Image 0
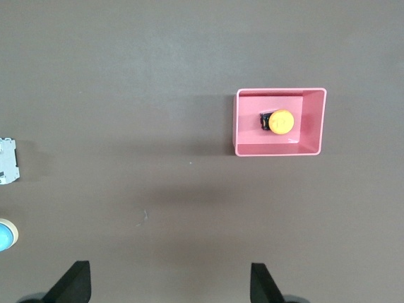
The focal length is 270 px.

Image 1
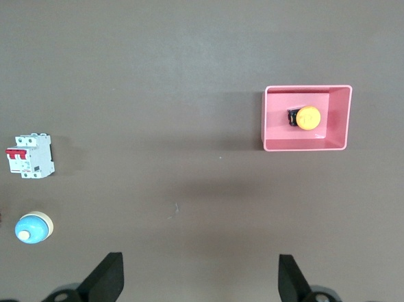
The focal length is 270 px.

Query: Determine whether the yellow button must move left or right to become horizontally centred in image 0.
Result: left
